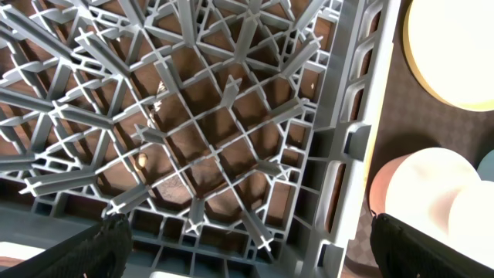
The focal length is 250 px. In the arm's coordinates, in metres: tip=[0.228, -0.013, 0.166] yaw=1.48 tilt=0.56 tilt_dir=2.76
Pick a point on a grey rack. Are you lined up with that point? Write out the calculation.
Grey rack: at (299, 249)
Going straight down, the gripper lands at: (218, 183)
Offset right in the picture ≈ 0.078 m
Offset up in the picture ≈ -0.062 m
Picture right, in the arm's axes = (cos(yaw), sin(yaw)) = (cos(1.48), sin(1.48)) = (0.091, 0.996)
Picture up, in the arm's axes = (-sin(yaw), cos(yaw)) = (-0.996, 0.091)
Move = offset right × picture right + offset up × picture up = 0.078 × (0.091, 0.996) + (-0.062) × (-0.996, 0.091) = (0.069, 0.072) m
New position = tip + move = (0.228, -0.013) + (0.069, 0.072) = (0.297, 0.059) m
Distance to move = √(0.069² + 0.072²) = 0.100 m
Lined up (within 0.02 m)? 0.100 ≥ 0.02, so no
